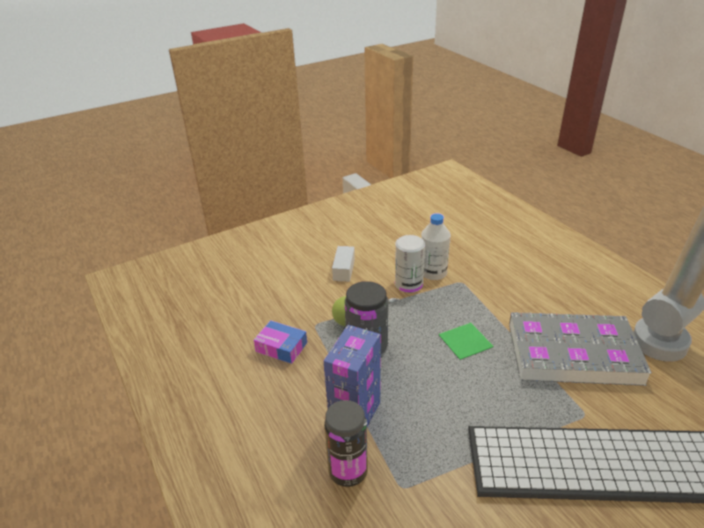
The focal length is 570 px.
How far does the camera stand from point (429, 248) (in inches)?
51.76

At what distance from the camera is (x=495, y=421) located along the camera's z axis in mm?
1024

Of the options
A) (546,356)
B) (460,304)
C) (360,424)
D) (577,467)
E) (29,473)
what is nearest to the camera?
(360,424)

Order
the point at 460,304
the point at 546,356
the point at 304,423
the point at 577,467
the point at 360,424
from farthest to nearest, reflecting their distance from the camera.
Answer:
1. the point at 460,304
2. the point at 546,356
3. the point at 304,423
4. the point at 577,467
5. the point at 360,424

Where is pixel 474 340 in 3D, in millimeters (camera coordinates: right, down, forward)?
(255, 158, 1189)

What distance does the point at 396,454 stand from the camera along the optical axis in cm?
97.6

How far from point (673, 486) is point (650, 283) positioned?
56.0 cm

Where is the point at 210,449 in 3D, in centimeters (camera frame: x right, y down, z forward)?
(-24.6, 32.3, 99.6)

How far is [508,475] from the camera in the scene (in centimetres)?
91.8

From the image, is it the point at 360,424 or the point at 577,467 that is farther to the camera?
the point at 577,467

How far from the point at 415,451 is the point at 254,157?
2034mm

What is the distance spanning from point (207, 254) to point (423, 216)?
0.595 m

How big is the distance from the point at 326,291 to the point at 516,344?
0.442m

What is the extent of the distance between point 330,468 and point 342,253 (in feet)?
1.962

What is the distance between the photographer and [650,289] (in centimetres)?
131.1

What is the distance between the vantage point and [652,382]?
1.087 m

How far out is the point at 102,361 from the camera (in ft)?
7.875

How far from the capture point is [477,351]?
1.162 metres

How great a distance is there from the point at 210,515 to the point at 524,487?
0.496 m

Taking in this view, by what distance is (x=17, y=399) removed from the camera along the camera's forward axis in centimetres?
224.7

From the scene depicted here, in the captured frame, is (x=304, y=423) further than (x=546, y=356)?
No

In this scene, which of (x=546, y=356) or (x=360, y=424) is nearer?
(x=360, y=424)

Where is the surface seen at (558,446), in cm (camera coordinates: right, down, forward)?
(34.6, 30.6, 95.9)
